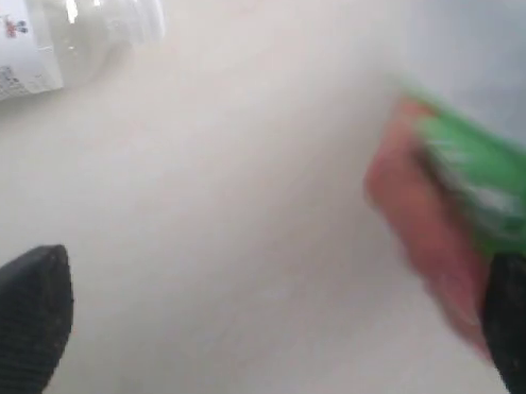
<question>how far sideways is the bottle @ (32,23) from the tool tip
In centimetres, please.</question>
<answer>left: 10.5 cm</answer>
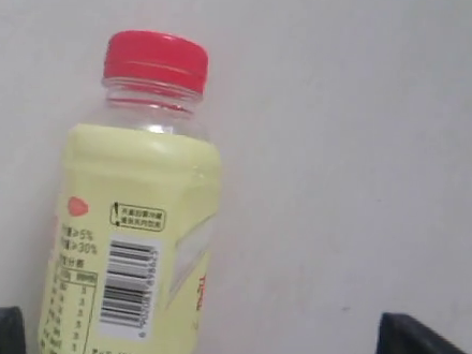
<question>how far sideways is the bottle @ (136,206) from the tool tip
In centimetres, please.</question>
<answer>left: 2.3 cm</answer>
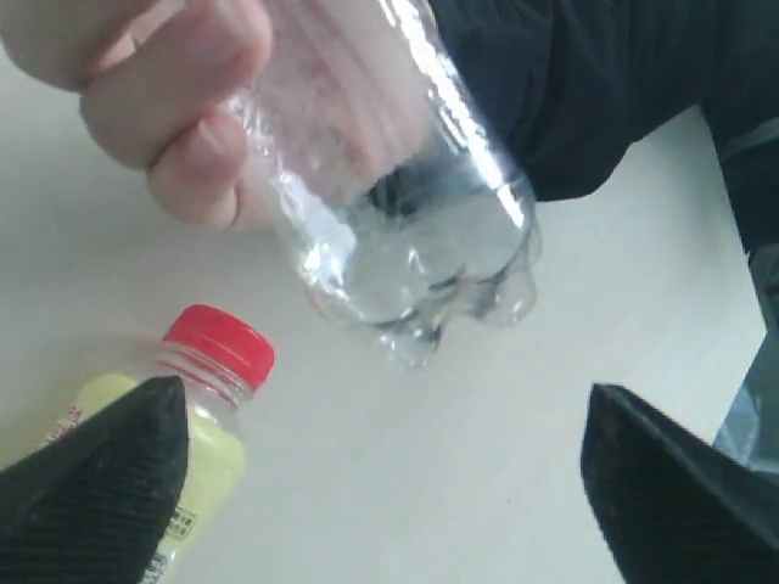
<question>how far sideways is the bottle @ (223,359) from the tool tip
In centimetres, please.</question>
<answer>left: 6.2 cm</answer>
